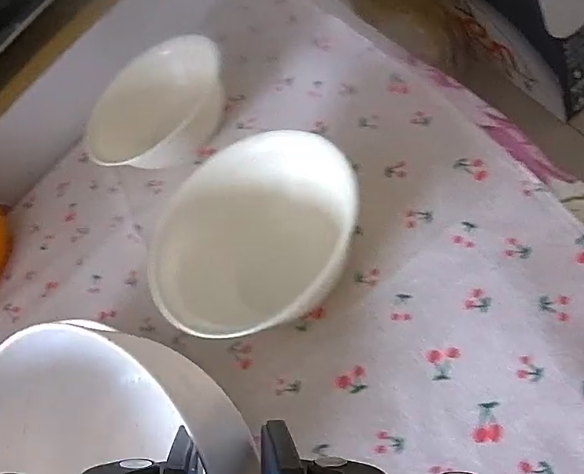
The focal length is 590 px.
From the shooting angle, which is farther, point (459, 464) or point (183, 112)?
point (183, 112)

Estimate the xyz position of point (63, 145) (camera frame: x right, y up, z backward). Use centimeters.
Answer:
(-20.0, 8.5, -48.9)

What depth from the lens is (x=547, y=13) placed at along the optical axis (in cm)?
49.2

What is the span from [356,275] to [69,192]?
0.887ft

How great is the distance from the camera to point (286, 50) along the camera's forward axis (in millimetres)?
399

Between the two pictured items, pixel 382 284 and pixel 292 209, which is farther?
pixel 292 209

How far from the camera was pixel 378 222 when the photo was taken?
0.29 meters

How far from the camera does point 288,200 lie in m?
0.31

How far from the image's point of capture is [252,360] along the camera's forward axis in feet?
0.95

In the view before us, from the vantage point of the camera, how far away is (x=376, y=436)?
0.788 ft

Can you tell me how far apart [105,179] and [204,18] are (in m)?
0.17

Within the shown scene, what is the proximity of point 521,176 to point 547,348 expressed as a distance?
0.274ft

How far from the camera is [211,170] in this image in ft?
1.03

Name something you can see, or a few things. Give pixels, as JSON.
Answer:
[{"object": "plate", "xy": [72, 415]}]

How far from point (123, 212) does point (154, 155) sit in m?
0.06

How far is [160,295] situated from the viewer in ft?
0.93

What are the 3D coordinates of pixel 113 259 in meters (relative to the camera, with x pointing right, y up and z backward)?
(-0.118, -0.014, -0.378)
